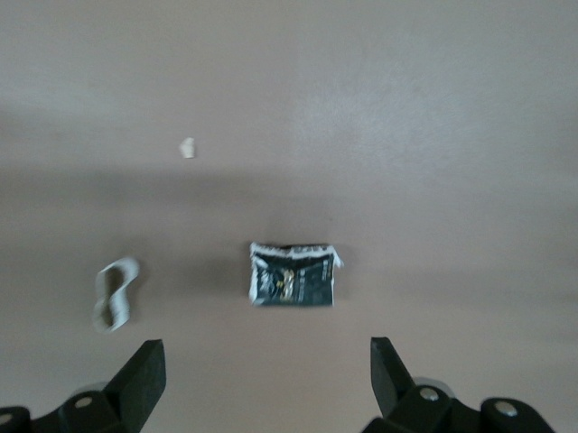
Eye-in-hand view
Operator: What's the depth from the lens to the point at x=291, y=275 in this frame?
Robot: 32.0 cm.
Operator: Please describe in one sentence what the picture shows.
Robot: The picture shows a dark packet with pale edges, a curled whitish strip and a small white scrap lying on a plain greyish surface, with two black gripper fingers visible at the bottom edge.
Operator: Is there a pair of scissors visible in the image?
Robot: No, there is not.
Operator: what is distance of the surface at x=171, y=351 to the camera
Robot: 35.4 cm.
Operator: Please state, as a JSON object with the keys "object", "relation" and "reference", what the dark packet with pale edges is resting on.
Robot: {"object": "dark packet with pale edges", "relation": "on", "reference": "plain greyish surface"}
